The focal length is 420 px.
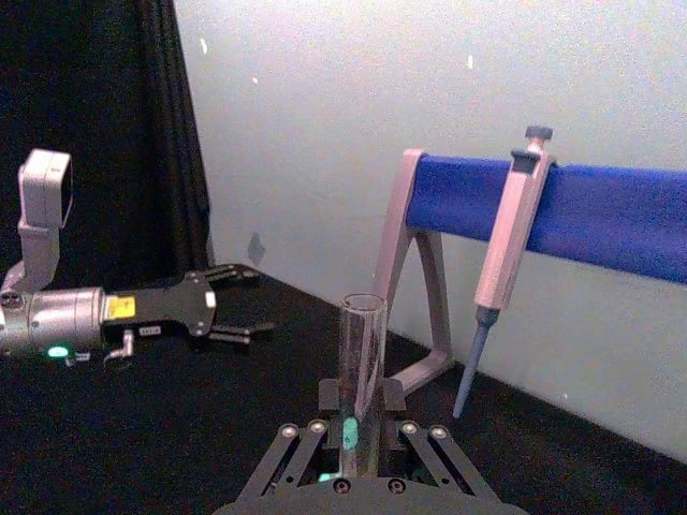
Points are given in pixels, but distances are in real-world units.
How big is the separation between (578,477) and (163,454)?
0.38 metres

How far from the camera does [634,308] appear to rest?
391 millimetres

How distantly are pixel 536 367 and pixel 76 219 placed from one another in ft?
2.98

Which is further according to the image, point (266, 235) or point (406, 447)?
point (266, 235)

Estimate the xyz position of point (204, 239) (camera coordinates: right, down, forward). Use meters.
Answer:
(-0.334, -0.044, 1.034)

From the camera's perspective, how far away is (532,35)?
40.5 centimetres

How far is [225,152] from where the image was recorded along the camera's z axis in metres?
0.89

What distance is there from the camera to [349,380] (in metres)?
0.14

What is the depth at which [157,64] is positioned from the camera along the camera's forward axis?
2.938 ft

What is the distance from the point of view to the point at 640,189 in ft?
0.89

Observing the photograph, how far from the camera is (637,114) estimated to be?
358 mm

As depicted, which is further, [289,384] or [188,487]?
[289,384]

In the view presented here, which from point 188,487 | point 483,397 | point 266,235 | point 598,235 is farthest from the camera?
point 266,235

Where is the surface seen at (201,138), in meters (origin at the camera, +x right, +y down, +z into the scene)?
(-0.317, -0.270, 0.957)

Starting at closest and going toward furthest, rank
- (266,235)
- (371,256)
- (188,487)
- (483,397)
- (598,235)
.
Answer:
(598,235)
(188,487)
(483,397)
(371,256)
(266,235)

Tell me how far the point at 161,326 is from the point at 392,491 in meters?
0.33

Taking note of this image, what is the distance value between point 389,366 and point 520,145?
306 mm

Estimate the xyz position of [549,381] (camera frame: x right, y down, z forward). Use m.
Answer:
(0.233, 0.139, 0.470)

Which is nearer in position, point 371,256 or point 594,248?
point 594,248

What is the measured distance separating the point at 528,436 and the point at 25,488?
462 mm

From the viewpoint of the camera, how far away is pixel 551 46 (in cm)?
39.5

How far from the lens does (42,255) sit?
0.31 metres

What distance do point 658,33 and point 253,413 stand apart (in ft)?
1.66
